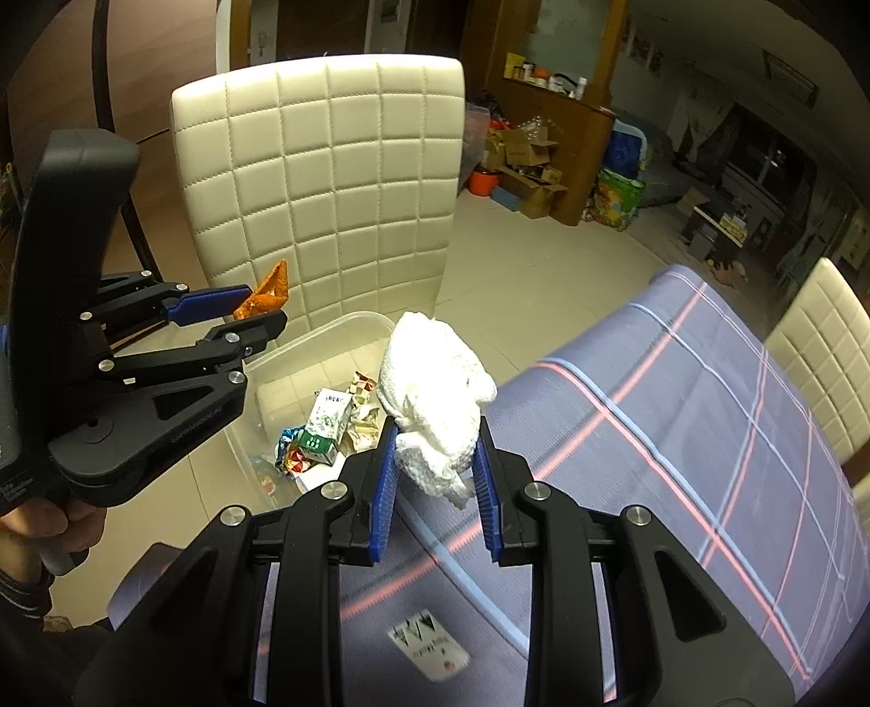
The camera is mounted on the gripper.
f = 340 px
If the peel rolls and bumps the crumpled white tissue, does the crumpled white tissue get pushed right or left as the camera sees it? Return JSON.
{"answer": "right"}
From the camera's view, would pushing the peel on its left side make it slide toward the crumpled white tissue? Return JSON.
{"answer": "yes"}
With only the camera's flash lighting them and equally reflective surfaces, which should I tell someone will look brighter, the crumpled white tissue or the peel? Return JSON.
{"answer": "the crumpled white tissue"}
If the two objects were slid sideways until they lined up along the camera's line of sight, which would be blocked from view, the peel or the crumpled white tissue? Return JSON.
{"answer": "the peel"}
